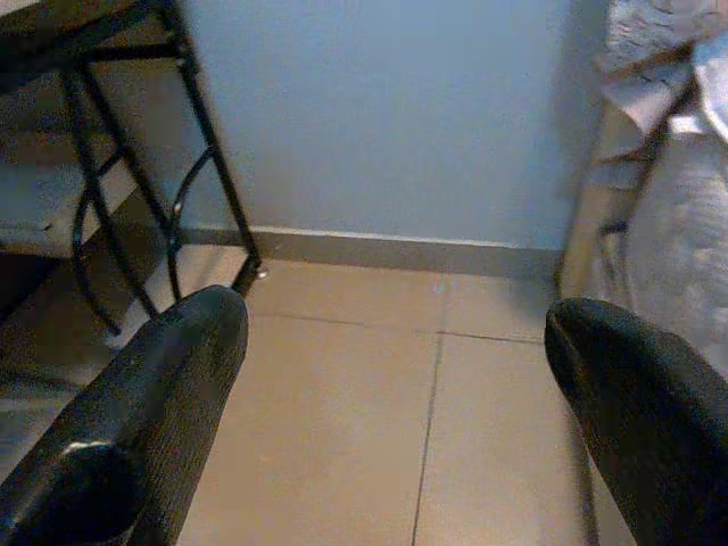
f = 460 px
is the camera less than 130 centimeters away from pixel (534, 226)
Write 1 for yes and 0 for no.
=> 1
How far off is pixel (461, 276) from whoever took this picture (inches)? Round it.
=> 40 inches
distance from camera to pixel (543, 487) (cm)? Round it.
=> 71 centimeters
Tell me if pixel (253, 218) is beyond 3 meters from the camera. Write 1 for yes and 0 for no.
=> 0
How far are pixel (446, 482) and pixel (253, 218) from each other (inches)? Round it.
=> 28 inches
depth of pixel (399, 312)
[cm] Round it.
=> 97 centimeters
